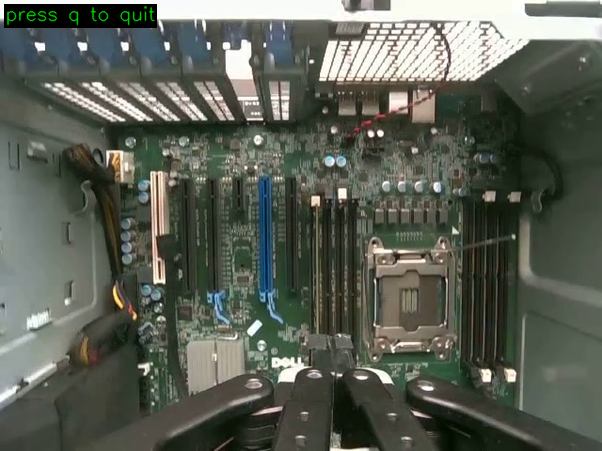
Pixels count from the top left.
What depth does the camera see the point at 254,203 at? 297 millimeters.
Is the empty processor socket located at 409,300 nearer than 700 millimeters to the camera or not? Yes.
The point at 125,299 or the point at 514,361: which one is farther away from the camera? The point at 514,361.
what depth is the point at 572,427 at 254 millimeters.
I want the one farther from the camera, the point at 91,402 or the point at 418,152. The point at 418,152.
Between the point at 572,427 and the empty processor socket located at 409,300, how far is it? 135 millimeters.
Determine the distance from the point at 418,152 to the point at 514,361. 194 millimeters.
